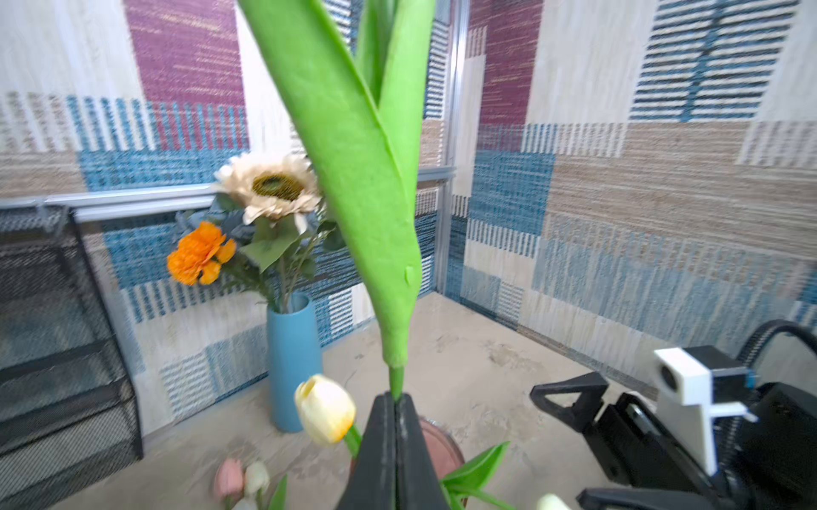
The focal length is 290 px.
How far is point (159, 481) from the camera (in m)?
0.430
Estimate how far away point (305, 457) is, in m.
0.464
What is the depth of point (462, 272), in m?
0.949
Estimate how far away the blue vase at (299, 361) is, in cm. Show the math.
True size ≈ 8.4 cm
Endpoints: (268, 363), (321, 361)
Apparent size = √((321 − 268)² + (363 − 361)²) = 53 px
Depth = focal length × true size ÷ apparent size = 290 × 8.4 ÷ 53 = 46.0 cm
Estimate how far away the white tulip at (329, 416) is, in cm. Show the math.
True size ≈ 4.3 cm
Endpoints: (306, 381), (343, 436)
Apparent size = √((343 − 306)² + (436 − 381)²) = 66 px
Depth = focal length × true size ÷ apparent size = 290 × 4.3 ÷ 66 = 18.9 cm
